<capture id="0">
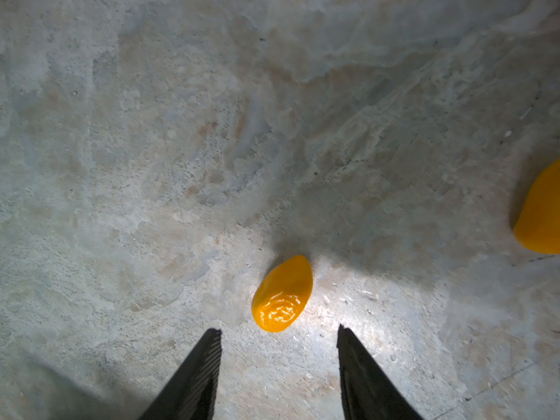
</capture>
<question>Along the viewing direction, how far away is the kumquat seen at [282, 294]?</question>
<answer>112 millimeters, roughly.</answer>
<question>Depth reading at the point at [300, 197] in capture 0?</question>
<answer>Roughly 122 millimeters.</answer>
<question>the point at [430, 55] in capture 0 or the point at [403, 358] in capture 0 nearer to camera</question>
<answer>The point at [430, 55] in capture 0 is closer to the camera.</answer>
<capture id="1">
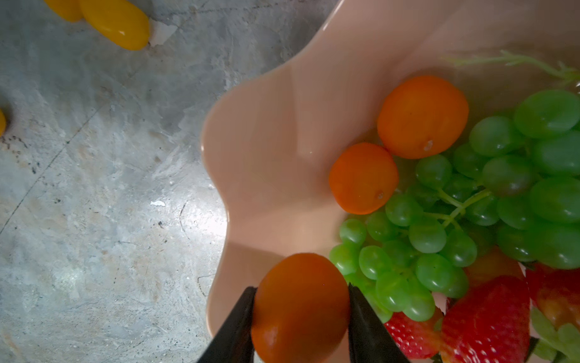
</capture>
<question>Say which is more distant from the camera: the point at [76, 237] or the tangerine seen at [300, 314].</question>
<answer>The point at [76, 237] is deeper.</answer>
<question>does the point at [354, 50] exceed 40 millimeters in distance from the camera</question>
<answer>Yes</answer>
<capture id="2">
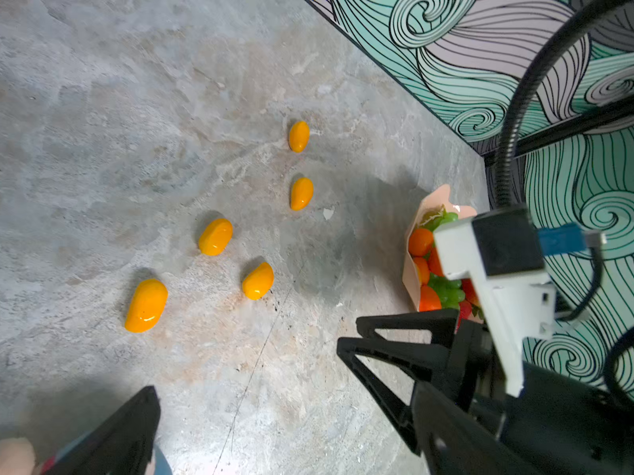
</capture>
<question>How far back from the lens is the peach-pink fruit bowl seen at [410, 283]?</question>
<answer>I'd say 375 millimeters.</answer>
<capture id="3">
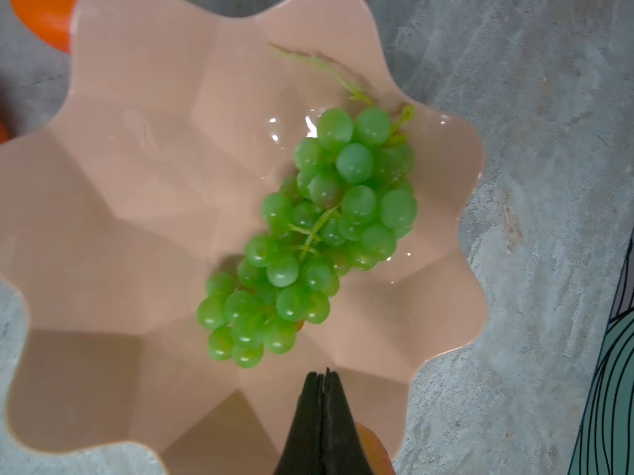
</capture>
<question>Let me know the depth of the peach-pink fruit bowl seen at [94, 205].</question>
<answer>About 138 millimeters.</answer>
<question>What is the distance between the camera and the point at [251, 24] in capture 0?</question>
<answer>I'd say 111 millimeters.</answer>
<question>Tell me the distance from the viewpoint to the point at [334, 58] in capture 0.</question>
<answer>Estimated at 107 millimeters.</answer>
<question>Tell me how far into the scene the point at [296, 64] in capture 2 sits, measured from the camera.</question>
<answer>373 millimeters, roughly.</answer>
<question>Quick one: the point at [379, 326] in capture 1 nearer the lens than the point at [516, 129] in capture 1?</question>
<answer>Yes</answer>
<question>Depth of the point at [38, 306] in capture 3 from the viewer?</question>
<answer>It's about 126 millimeters away.</answer>
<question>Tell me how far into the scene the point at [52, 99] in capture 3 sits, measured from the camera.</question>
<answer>It's about 156 millimeters away.</answer>
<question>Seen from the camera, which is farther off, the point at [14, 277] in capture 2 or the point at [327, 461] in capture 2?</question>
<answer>It would be the point at [327, 461] in capture 2.</answer>
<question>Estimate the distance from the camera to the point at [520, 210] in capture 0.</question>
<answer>Its depth is about 103 millimeters.</answer>
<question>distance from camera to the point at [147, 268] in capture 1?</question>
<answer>The camera is 186 millimeters from the point at [147, 268] in capture 1.</answer>
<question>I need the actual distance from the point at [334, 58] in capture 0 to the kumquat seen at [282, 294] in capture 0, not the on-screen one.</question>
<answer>The distance is about 104 millimeters.</answer>
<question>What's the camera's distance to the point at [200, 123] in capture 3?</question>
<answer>It's about 156 millimeters away.</answer>
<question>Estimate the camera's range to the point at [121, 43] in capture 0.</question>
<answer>It's 127 millimeters away.</answer>
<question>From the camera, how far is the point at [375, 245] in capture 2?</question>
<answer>410 millimeters or so.</answer>
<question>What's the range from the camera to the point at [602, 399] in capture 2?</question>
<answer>It's about 158 millimeters away.</answer>
